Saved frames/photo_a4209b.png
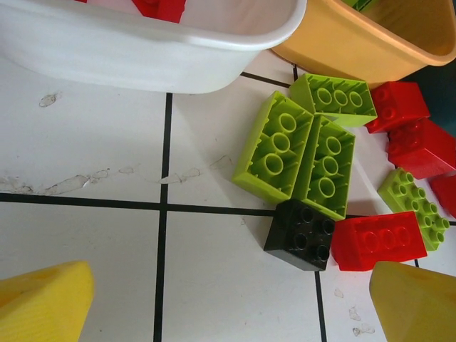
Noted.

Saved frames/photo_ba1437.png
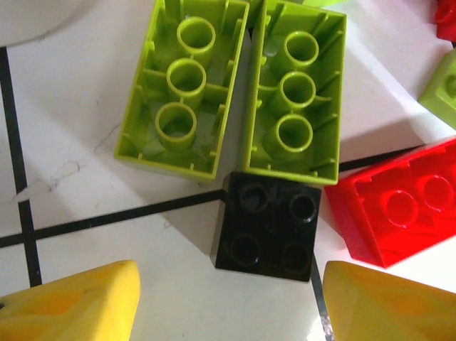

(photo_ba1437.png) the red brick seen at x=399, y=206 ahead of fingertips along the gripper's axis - 1.3 centimeters
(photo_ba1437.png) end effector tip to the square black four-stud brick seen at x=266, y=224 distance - 2.1 centimeters
